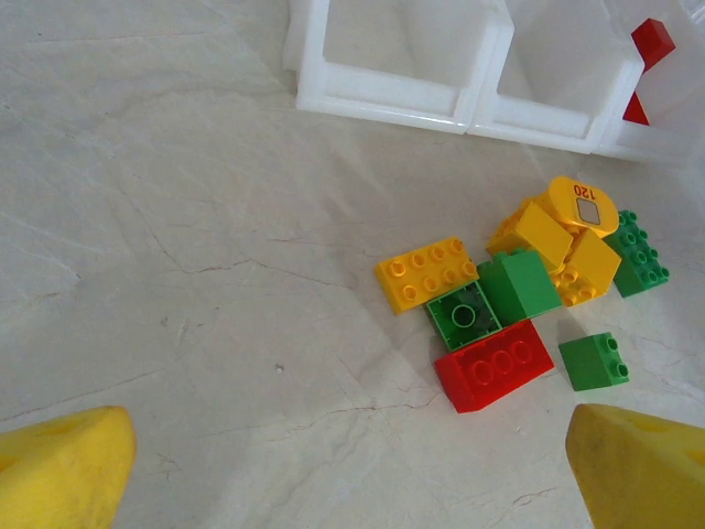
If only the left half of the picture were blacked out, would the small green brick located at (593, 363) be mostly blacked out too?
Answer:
No
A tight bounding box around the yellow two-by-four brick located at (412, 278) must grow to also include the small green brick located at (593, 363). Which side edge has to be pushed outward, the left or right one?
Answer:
Right
